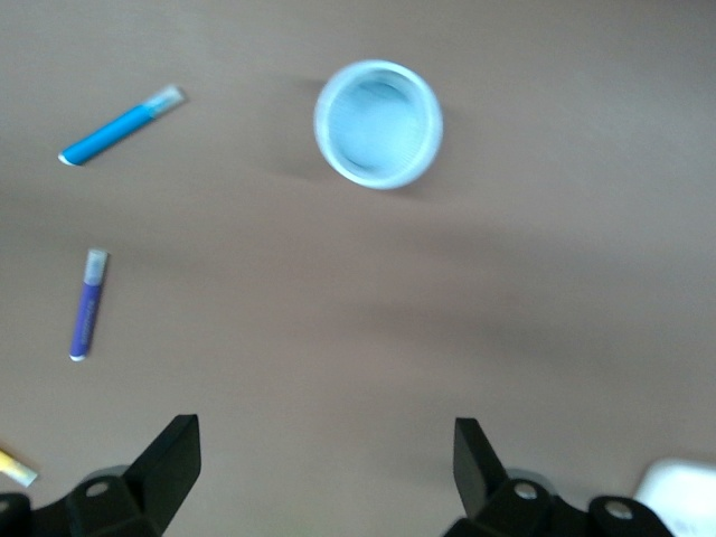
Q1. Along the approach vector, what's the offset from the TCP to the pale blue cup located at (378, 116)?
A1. about 25.9cm

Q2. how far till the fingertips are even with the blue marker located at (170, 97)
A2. about 25.9cm

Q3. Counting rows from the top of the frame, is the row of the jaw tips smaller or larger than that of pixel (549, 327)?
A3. larger

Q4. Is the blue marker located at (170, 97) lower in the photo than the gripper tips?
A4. no

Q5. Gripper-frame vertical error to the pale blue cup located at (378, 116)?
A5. 17.3cm up

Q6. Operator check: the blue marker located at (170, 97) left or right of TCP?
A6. left

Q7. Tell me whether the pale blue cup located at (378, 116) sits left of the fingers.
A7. no

